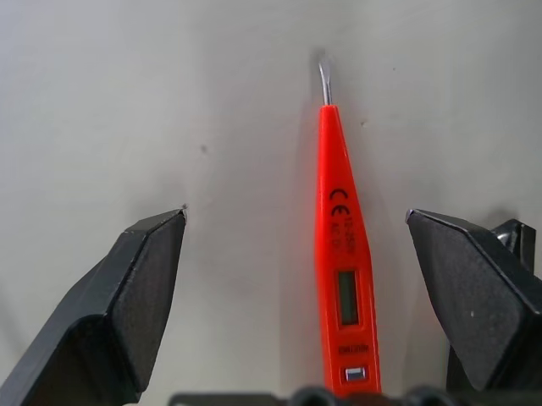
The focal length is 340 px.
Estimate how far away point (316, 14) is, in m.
0.10
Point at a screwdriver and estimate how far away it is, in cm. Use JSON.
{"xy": [343, 255], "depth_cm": 10.2}
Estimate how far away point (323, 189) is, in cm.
10.1
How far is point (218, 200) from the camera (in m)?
0.11
